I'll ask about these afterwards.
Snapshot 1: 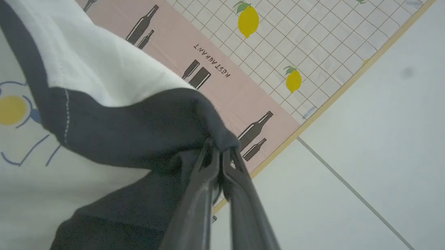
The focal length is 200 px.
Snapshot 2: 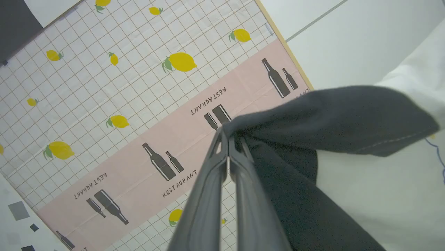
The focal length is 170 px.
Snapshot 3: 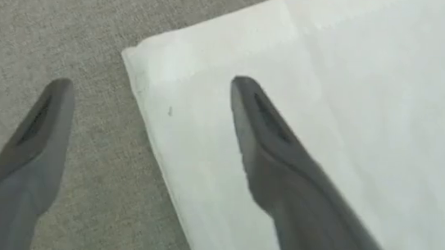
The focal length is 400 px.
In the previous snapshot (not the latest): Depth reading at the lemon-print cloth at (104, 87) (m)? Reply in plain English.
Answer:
The lemon-print cloth at (104, 87) is at a depth of 0.632m.
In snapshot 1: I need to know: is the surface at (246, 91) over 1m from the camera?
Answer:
no
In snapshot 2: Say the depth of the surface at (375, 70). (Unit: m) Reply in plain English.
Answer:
The camera depth at the surface at (375, 70) is 0.892m.
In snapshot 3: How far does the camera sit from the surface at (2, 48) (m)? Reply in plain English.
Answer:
Relative to the camera, the surface at (2, 48) sits at a depth of 0.154m.
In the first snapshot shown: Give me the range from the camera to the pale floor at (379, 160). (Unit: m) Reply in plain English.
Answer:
Relative to the camera, the pale floor at (379, 160) sits at a depth of 0.805m.
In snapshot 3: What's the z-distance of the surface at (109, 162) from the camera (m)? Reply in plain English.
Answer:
The distance between the lens and the surface at (109, 162) is 0.147m.
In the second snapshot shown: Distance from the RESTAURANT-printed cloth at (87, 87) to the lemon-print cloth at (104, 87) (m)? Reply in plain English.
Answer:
In the real scene, the lemon-print cloth at (104, 87) and the RESTAURANT-printed cloth at (87, 87) are separated by 0.056m, point to point.
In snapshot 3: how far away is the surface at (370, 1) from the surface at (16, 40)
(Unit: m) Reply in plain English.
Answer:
As the crow flies, the surface at (16, 40) to the surface at (370, 1) is 0.139m.
